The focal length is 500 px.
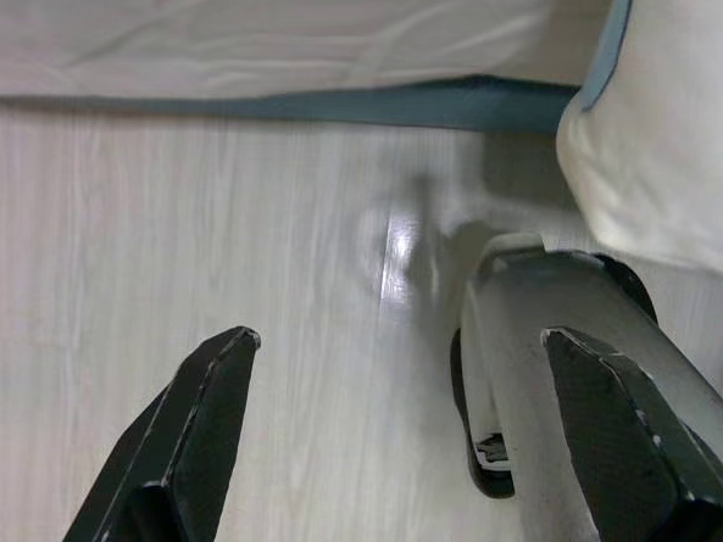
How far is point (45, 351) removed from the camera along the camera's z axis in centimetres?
62.5

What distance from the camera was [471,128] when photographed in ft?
1.698

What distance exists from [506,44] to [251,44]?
151 millimetres

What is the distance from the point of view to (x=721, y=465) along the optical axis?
0.232 feet

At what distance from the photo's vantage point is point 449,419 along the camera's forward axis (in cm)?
55.3

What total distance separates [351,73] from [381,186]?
23.3 centimetres

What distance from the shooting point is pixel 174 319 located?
59.2cm

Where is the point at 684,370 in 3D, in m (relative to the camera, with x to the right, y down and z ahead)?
(0.110, 0.034, 0.167)

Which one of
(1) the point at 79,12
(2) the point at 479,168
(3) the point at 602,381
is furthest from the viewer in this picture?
(2) the point at 479,168

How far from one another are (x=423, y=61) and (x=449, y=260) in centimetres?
27.9

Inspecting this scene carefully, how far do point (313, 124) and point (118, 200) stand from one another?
0.253 meters

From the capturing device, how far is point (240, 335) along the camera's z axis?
0.103 meters

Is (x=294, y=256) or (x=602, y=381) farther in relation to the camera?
(x=294, y=256)

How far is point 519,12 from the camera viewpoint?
235 mm

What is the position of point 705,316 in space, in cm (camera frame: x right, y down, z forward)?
(36.6, 4.8, 52.1)

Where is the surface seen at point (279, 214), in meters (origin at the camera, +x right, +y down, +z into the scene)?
(-0.093, -0.064, 0.569)

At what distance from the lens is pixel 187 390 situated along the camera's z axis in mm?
82

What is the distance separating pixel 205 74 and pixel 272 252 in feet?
0.817

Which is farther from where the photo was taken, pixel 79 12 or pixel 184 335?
pixel 184 335

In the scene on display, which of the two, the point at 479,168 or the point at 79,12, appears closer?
the point at 79,12

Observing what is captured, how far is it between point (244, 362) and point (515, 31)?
230 mm

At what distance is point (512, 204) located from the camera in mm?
535

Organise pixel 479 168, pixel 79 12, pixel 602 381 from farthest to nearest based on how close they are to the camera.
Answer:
1. pixel 479 168
2. pixel 79 12
3. pixel 602 381
